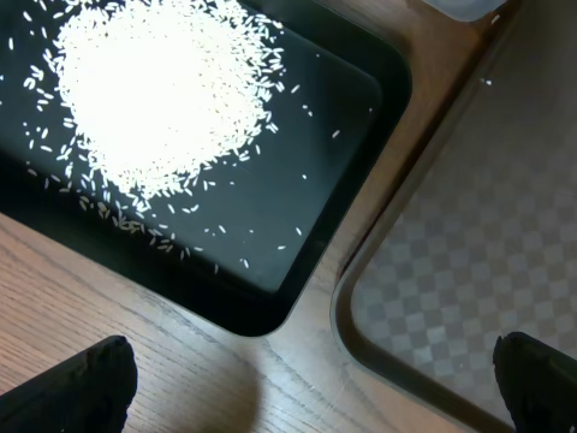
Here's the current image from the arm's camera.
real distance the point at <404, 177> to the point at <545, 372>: 0.194 metres
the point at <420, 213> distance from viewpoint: 0.253 metres
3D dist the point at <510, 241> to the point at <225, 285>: 0.194 metres
